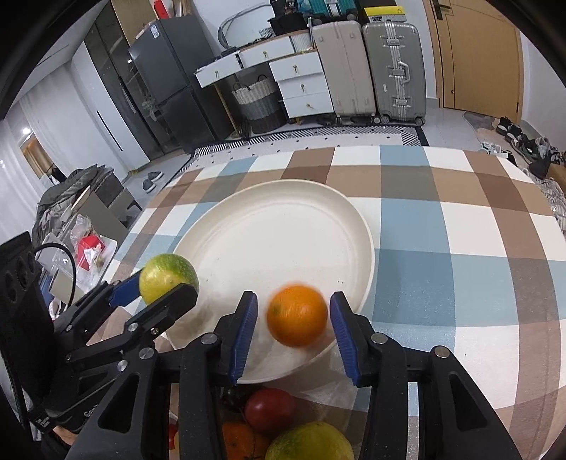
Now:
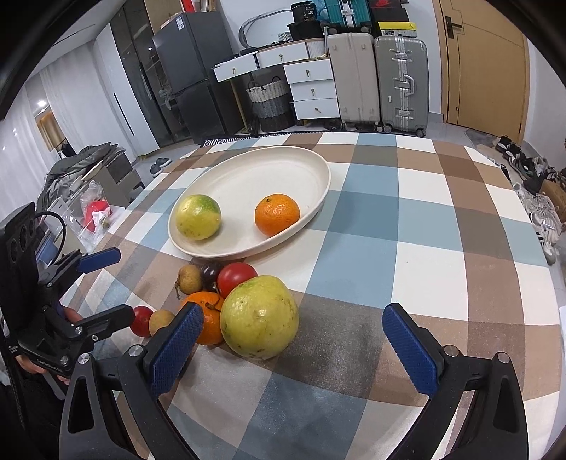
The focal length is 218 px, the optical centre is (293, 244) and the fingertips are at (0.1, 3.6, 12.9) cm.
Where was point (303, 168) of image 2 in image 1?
[322, 212]
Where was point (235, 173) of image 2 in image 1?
[231, 220]
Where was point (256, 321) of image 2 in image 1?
out of view
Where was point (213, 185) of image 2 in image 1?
[207, 240]
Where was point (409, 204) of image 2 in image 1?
[464, 265]
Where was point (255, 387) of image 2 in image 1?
out of view
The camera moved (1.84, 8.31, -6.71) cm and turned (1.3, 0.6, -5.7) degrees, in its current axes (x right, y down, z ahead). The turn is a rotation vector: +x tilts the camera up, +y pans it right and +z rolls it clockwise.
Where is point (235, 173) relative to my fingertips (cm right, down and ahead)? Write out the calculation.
Same point in image 1: (231, 220)
Lens distortion: too large to triangulate
Estimated depth ≈ 32.9 cm
Right of the camera ≈ -9.5 cm
Down from the camera ≈ -11.5 cm
Offset = (right, down, depth) − fingertips = (-9.5, -11.5, 32.9) − (0.1, 3.6, 12.9) = (-9.6, -15.1, 20.0) cm
Would closing now pinch that exact spot? no
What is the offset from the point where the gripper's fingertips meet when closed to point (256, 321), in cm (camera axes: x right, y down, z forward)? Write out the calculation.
Same point in image 1: out of view, so can't triangulate
Estimated depth ≈ 12.0 cm
Right of the camera ≈ -2.2 cm
Down from the camera ≈ 4.5 cm
Offset = (right, down, depth) − fingertips = (-2.2, 4.5, 12.0) − (0.1, 3.6, 12.9) = (-2.3, 0.9, -0.9) cm
Would closing now pinch that exact spot? maybe
